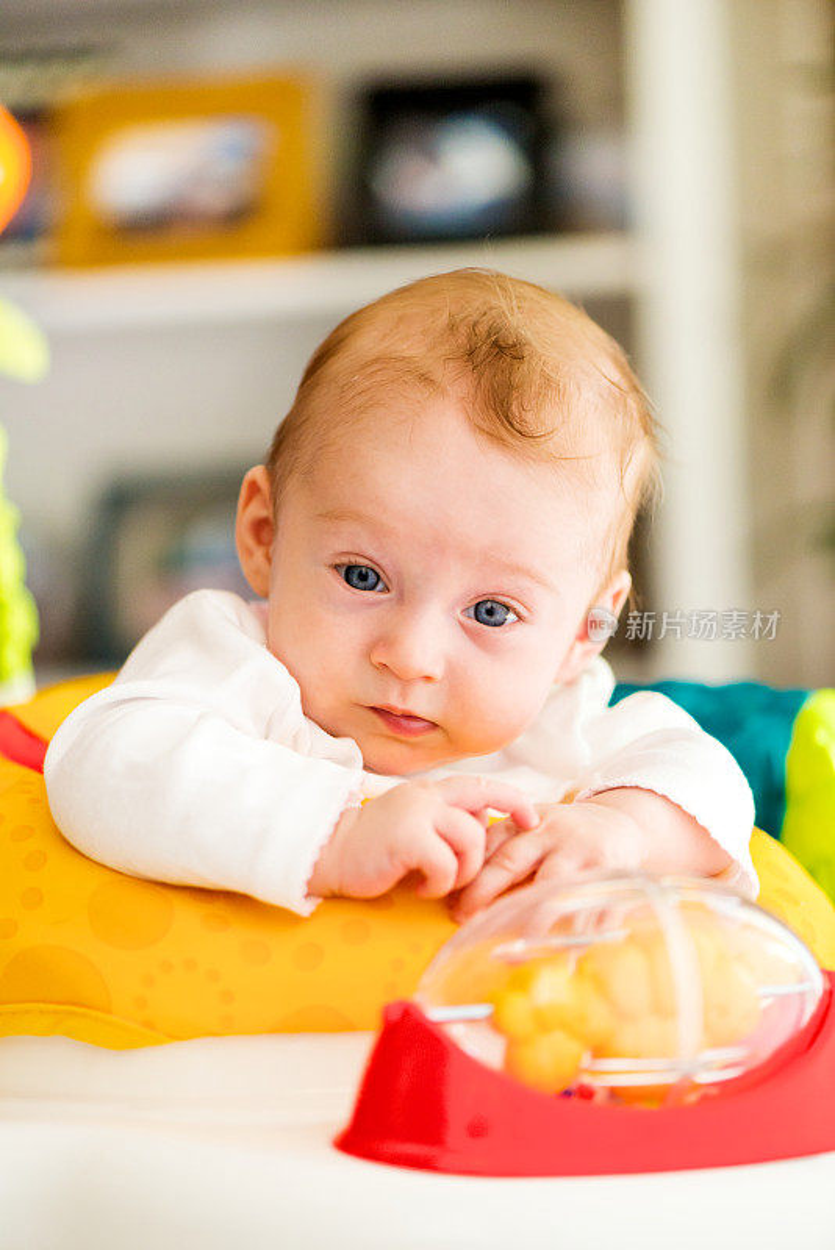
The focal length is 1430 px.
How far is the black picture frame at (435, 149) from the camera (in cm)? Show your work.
Endpoints: (350, 161), (551, 160)
True size ≈ 33.5 cm
Apparent size = √((551 − 350)² + (161 − 160)²) = 201 px
Depth = focal length × true size / apparent size = 1430 × 33.5 / 201 = 238.3 cm
